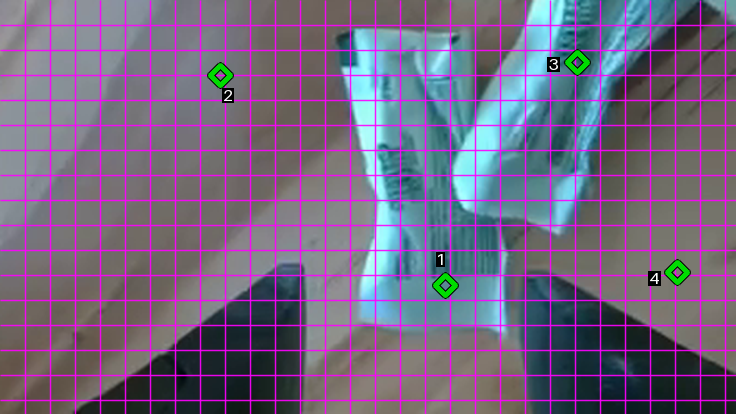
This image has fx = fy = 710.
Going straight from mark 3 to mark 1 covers 1.9 inches.
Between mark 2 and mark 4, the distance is 3.7 inches.
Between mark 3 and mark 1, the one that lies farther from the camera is mark 1.
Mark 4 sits 5.4 inches from the camera.
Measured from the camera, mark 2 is 5.3 inches away.
